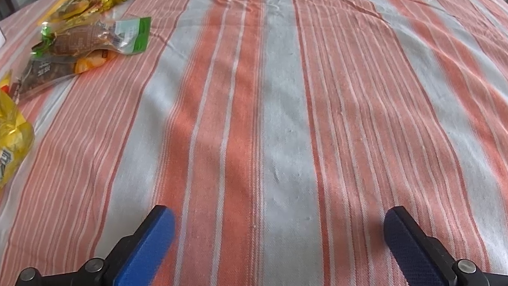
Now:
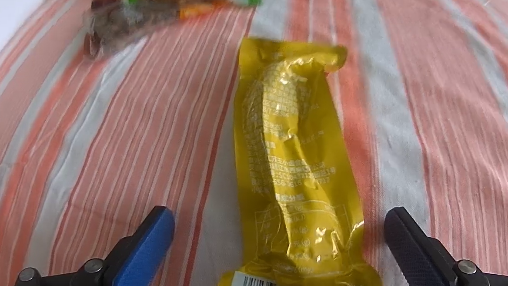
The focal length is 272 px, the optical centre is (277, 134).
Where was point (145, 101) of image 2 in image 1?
[62, 148]
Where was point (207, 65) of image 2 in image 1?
[113, 108]
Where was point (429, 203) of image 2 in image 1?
[324, 243]
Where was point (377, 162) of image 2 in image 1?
[261, 199]
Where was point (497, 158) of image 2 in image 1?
[428, 177]
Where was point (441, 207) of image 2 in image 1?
[341, 247]
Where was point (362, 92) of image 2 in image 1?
[255, 121]
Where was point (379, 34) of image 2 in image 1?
[288, 52]
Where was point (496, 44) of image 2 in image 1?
[439, 41]
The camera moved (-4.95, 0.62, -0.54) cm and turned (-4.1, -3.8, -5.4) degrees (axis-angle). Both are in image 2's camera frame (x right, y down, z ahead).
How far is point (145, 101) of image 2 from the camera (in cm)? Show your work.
In image 1: (62, 148)
Lens distortion: too large to triangulate
Depth ≈ 14.6 cm
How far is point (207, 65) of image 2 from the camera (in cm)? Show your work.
In image 1: (113, 108)
Lens distortion: too large to triangulate
Depth ≈ 16.1 cm
